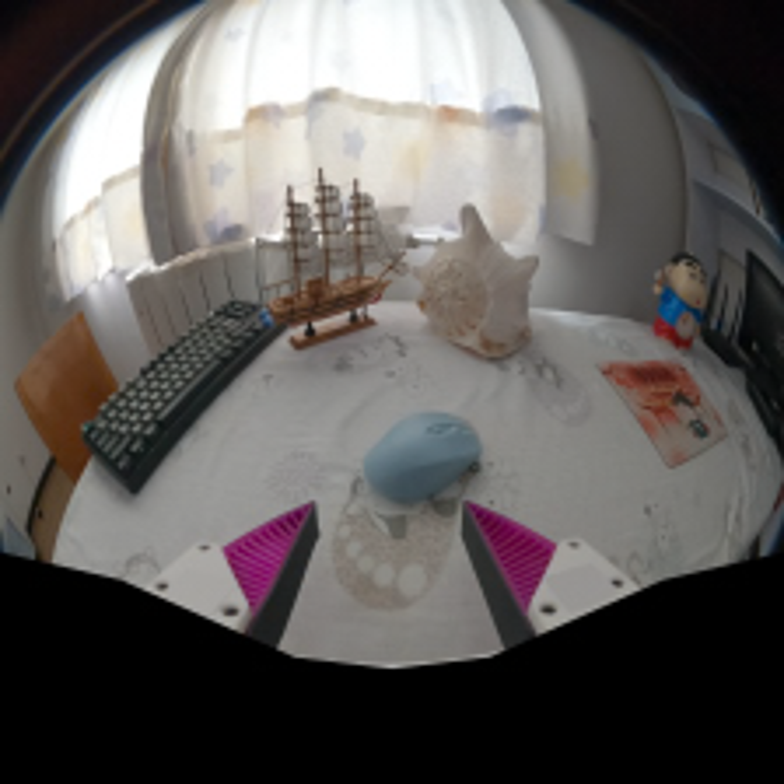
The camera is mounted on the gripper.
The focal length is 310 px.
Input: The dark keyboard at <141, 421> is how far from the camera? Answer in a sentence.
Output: The dark keyboard at <141, 421> has a depth from the camera of 0.233m.
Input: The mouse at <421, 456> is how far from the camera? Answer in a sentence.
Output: The mouse at <421, 456> has a depth from the camera of 0.228m.
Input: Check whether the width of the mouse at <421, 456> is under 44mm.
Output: no
